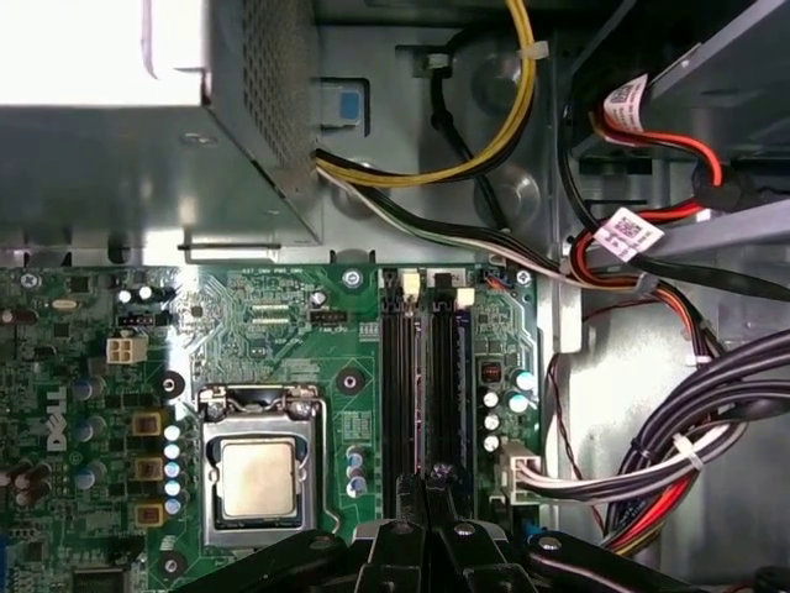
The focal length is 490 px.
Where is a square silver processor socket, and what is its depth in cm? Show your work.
Position in the image: (256, 487)
Opposite edges: (256, 439), (256, 518)
Span in the image = 518 - 439 = 79 px
True span ~ 3.2 cm
Depth = focal length * true span / span in the image = 490 * 3.2 / 79 = 19.8 cm
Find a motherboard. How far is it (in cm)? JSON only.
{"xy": [201, 414], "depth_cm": 20.0}
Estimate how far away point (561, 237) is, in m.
0.217
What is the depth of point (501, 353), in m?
0.208
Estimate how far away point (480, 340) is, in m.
0.207
